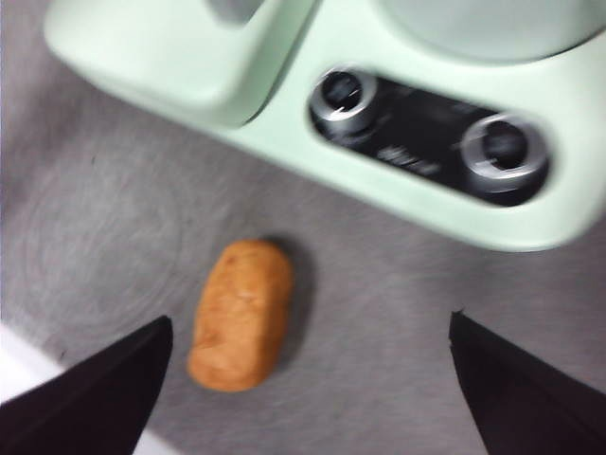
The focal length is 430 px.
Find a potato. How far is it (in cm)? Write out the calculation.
Pixel: (242, 308)
Edges: (229, 391), (254, 239)
Apparent size = √((254 - 229)² + (391 - 239)²) = 154 px
Actual size ≈ 9.1 cm
Depth = focal length × actual size / apparent size = 430 × 9.1 / 154 = 25.4 cm
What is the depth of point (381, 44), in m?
0.250
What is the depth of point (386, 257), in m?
0.277
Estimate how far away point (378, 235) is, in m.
0.282
